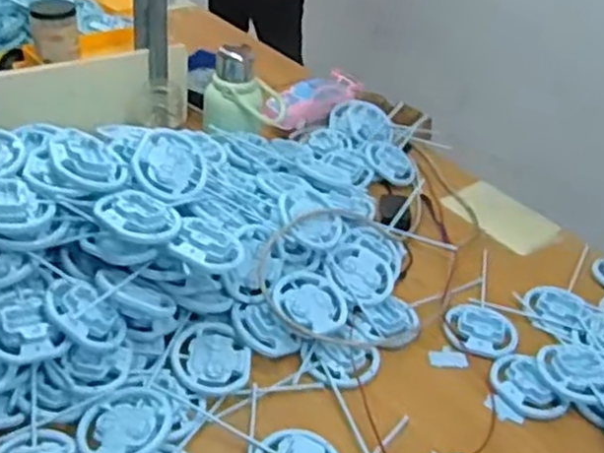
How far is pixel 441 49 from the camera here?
9.253 ft

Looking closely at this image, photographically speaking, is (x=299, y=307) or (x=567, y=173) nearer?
(x=299, y=307)

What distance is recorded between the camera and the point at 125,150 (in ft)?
3.279

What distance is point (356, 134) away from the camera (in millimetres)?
1435

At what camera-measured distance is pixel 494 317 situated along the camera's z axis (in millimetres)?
1055

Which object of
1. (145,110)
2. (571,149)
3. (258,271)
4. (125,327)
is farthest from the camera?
(571,149)

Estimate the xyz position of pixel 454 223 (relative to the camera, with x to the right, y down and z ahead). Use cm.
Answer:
(28.1, -0.6, 131.2)

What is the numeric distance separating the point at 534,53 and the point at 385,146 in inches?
57.57

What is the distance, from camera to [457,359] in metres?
1.005

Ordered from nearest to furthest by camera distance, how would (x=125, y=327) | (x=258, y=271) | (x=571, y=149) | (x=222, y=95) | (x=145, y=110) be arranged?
(x=125, y=327) → (x=258, y=271) → (x=222, y=95) → (x=145, y=110) → (x=571, y=149)

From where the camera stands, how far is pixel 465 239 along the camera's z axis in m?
1.297

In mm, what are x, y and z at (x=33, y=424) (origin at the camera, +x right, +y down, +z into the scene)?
(-305, 226, 810)

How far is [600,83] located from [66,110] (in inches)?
73.76

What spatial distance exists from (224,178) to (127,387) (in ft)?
1.145

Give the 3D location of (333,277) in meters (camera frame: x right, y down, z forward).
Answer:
(0.046, 0.074, 1.042)

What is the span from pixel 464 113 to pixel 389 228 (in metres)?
1.809

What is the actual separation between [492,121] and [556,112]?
25.9 centimetres

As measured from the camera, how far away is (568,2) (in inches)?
96.94

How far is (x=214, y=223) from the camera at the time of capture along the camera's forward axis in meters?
0.946

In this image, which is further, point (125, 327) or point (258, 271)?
point (258, 271)

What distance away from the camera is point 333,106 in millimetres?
1506

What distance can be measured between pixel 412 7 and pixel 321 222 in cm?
200.7

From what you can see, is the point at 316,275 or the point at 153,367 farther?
the point at 316,275
